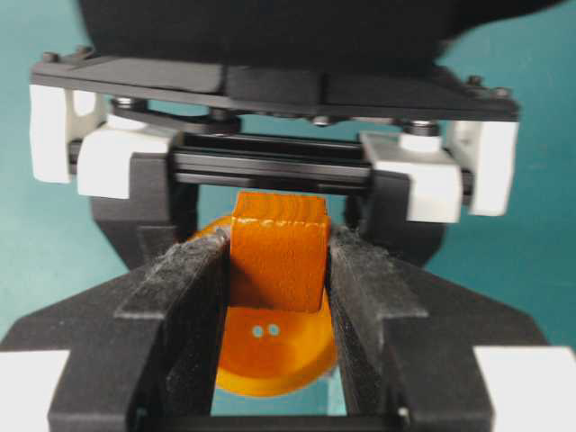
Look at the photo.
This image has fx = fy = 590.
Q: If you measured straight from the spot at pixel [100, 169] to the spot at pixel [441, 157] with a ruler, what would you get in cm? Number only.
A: 7.3
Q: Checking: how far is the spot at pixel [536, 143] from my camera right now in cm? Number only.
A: 34.3
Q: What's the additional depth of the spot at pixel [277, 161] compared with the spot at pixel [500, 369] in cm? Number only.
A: 5.9
